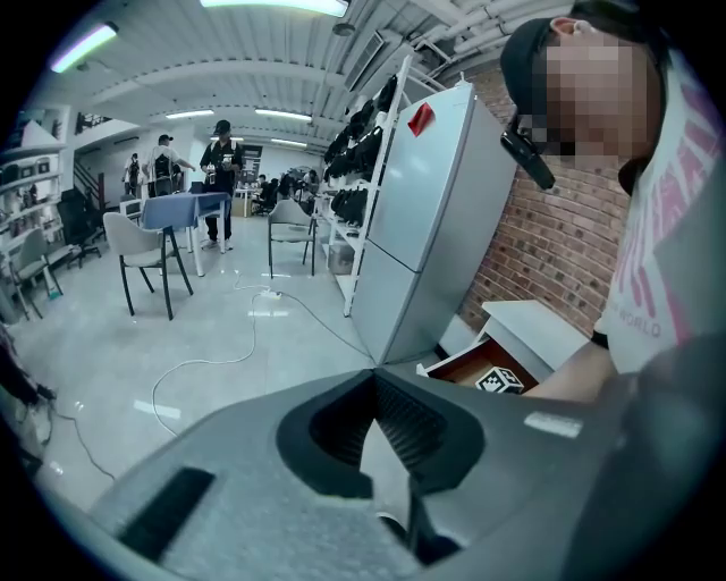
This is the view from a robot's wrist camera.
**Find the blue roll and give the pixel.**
No blue roll in this image.

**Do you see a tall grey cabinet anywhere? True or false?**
True.

